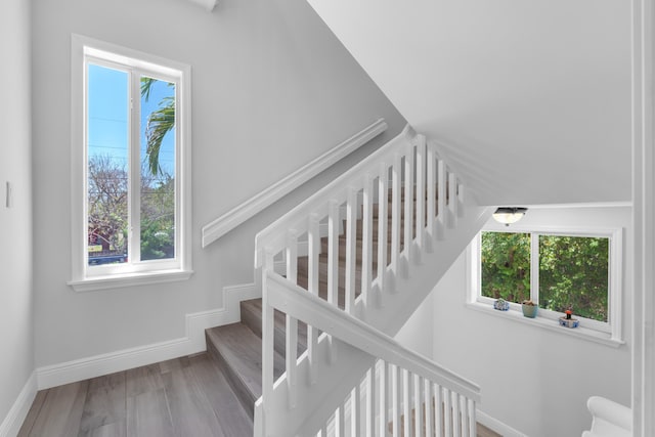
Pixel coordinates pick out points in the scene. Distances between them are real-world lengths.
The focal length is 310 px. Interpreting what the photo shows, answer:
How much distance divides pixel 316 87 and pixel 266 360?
258 cm

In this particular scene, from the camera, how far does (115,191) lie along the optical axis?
6.95 feet

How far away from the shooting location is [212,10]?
94.5 inches

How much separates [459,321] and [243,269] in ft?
9.29

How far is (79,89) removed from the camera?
192 centimetres

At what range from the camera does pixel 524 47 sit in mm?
1099

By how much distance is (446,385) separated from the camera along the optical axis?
5.87 ft

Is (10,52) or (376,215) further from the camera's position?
(376,215)

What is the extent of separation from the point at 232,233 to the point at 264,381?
1.52 meters

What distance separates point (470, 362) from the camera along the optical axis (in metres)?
3.69

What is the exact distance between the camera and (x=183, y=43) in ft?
7.48

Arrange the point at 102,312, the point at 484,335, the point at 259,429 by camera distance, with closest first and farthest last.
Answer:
1. the point at 259,429
2. the point at 102,312
3. the point at 484,335

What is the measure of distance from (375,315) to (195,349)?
4.74 ft

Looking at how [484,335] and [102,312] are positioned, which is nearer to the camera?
[102,312]

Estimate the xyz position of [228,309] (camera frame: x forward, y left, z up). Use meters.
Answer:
(2.39, 0.77, -0.71)

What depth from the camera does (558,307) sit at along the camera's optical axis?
314cm

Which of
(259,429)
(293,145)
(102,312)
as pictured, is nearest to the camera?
(259,429)

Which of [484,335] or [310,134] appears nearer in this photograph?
[310,134]

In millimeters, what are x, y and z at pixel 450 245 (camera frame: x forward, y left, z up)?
(1954, -786, -170)

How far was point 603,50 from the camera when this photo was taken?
38.9 inches

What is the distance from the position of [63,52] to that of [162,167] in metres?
0.84

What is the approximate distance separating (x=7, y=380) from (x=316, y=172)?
7.52 feet

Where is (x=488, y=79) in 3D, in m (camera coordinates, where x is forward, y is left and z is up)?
(1.29, -0.68, 0.58)
